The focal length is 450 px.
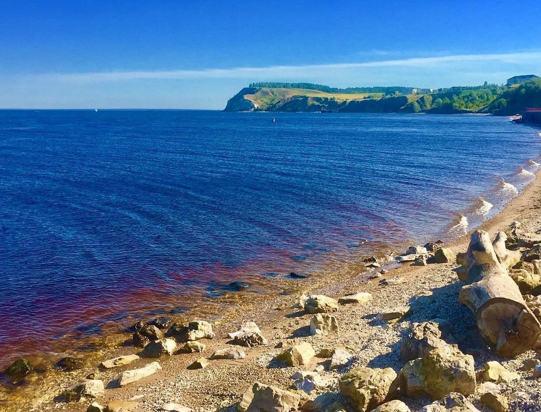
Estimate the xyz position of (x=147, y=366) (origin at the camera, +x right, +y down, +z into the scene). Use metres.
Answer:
(-5.71, 7.47, 20.86)

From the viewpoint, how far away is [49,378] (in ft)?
68.6

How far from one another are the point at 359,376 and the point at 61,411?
1233cm

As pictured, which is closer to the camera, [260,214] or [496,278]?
[496,278]

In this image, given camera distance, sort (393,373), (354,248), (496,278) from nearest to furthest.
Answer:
1. (393,373)
2. (496,278)
3. (354,248)

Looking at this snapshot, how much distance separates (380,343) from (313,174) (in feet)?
175

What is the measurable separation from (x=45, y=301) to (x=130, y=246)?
1033 cm

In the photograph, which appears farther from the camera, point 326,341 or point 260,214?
point 260,214

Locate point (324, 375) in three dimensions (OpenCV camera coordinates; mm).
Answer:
(2148, 6716, 17734)

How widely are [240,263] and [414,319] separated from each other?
54.0ft

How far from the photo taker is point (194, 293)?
30.3 meters

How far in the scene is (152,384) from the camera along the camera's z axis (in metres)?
19.5

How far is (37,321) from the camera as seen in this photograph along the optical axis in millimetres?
26453

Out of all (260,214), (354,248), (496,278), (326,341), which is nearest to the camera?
(496,278)

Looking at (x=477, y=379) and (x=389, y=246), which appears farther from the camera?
(x=389, y=246)

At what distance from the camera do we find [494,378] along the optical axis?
14367 mm

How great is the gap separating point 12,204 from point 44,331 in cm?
3329

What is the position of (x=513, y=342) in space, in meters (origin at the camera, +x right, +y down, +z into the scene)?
(8.65, 4.88, 15.95)

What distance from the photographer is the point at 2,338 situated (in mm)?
24750

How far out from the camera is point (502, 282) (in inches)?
691

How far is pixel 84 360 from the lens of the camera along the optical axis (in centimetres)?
2238

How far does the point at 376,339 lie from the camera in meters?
20.4

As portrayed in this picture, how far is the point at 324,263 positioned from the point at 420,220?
52.4ft
